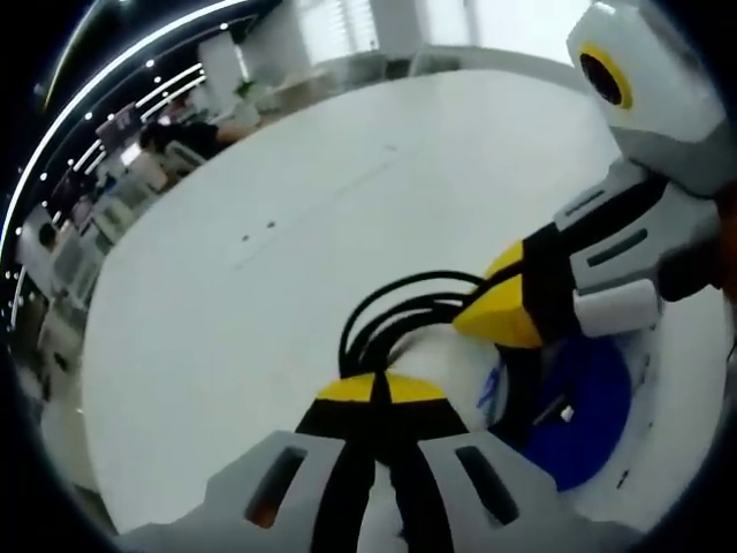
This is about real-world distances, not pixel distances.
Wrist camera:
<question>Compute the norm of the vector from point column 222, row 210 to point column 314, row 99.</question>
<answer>Approx. 274.8 cm</answer>
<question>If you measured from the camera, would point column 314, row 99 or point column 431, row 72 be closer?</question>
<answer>Point column 431, row 72</answer>
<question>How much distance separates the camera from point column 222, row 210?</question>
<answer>Approx. 31.0 cm</answer>
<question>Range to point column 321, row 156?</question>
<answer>Approx. 34.6 cm</answer>
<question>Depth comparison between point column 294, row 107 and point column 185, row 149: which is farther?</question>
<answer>Point column 294, row 107</answer>
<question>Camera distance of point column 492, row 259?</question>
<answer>Approx. 17.4 cm</answer>
